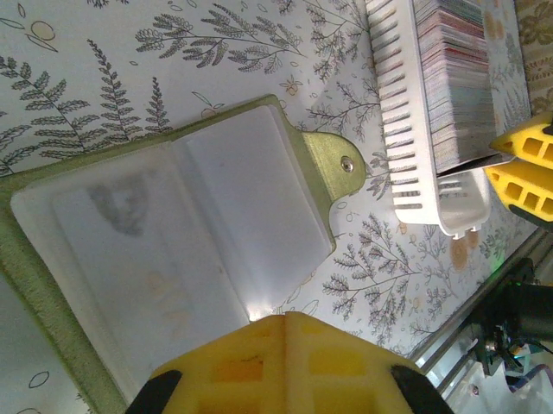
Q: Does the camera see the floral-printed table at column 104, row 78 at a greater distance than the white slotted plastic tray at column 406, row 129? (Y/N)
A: N
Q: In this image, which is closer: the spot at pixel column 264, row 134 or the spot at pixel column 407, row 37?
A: The spot at pixel column 264, row 134, by the look of it.
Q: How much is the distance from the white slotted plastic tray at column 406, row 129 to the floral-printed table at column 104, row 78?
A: Approximately 21 centimeters.
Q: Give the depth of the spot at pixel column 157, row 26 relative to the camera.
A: 16 centimeters.
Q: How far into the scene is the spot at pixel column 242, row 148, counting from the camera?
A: Its depth is about 17 centimeters.
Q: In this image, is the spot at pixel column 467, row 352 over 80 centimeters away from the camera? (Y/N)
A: N
